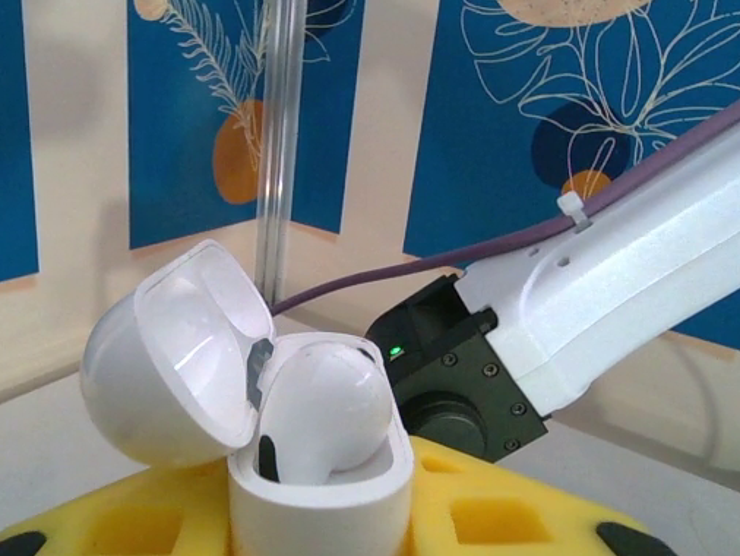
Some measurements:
What depth would a depth sensor at the camera report for the lid at (179, 353)?
A) 6.6 cm
B) 4.2 cm
A
What's the minimum gripper opening that fits around the lid at (179, 353)?
2.1 cm
Q: distance between the lid at (179, 353) and the white earbud at (328, 408)?
2.0 cm
